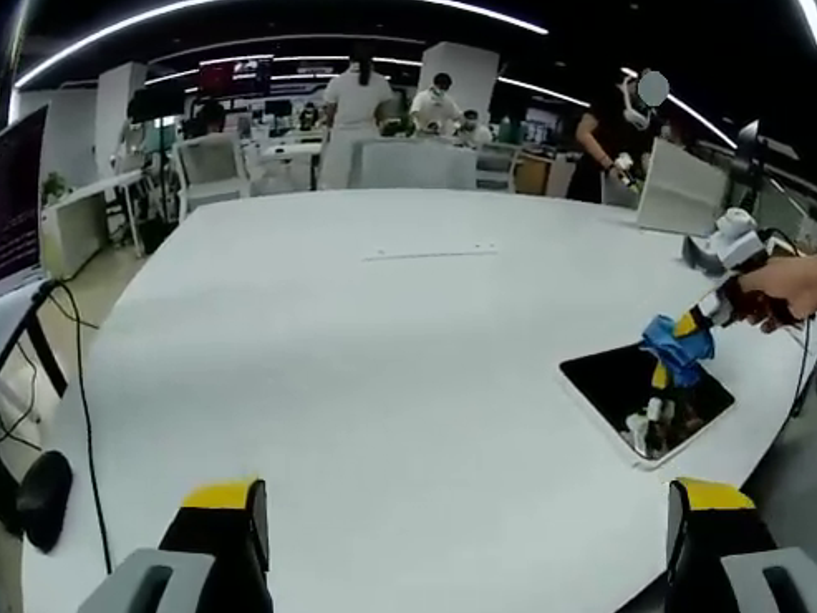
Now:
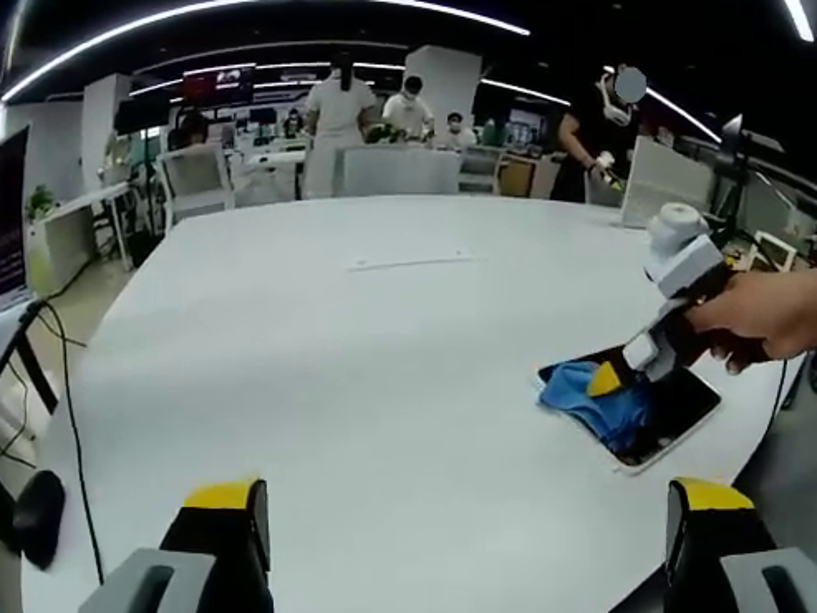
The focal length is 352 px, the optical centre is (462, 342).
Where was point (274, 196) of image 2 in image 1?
[289, 186]
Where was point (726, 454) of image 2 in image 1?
[737, 455]
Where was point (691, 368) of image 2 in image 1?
[708, 367]
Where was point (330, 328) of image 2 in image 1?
[348, 317]
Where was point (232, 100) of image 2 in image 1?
[249, 91]
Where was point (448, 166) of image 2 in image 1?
[465, 162]
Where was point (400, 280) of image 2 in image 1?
[418, 272]
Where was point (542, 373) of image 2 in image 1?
[563, 368]
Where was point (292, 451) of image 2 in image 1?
[308, 437]
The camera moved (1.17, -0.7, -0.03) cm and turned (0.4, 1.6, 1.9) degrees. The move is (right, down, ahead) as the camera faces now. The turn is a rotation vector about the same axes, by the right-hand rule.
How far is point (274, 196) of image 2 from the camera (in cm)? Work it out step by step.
Match in image 1: (289, 186)
Lens distortion: too large to triangulate
Estimated depth ~ 224.5 cm
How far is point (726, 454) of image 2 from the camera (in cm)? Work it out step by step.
Match in image 1: (737, 455)
Lens distortion: too large to triangulate
Estimated depth ~ 31.4 cm
